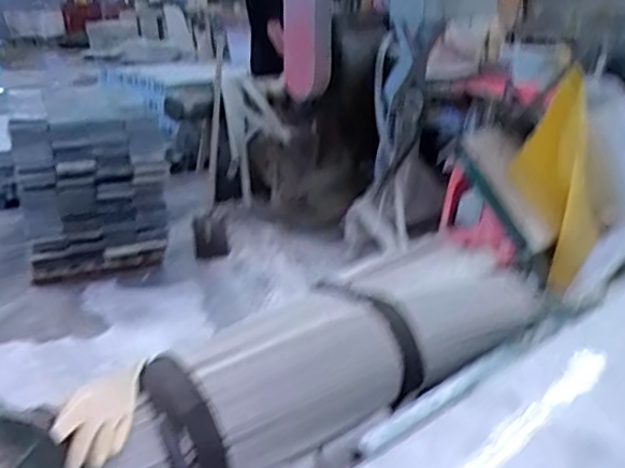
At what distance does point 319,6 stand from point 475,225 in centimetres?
110.3

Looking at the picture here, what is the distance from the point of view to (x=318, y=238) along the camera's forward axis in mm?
2536

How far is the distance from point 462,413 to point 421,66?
1858 mm

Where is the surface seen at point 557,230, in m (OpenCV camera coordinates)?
(0.512, -0.008, 1.349)

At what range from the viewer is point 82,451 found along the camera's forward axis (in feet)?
2.723

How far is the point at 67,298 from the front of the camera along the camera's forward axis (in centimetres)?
195.2

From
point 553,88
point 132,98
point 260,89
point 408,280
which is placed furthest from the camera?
point 260,89

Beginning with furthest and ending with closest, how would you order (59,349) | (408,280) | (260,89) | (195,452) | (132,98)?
(260,89) > (132,98) > (59,349) > (408,280) > (195,452)

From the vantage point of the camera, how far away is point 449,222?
6.877 feet

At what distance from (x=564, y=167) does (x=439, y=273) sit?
0.389 metres

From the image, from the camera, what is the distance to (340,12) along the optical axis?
8.352 feet

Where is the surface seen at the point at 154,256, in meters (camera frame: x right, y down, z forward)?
(-0.560, 0.078, 2.287)

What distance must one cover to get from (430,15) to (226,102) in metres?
0.897

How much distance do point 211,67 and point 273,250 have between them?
2.512ft

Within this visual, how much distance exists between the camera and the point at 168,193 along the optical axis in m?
2.505

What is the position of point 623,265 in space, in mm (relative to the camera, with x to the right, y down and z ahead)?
(607, 62, 1262)

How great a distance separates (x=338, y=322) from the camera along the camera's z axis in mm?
1056

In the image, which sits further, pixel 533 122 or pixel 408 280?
pixel 533 122

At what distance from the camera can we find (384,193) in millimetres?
2496

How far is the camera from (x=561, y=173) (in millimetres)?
1360

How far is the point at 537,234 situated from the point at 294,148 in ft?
4.880

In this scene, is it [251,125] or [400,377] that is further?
[251,125]

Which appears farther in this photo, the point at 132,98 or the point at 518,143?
the point at 132,98
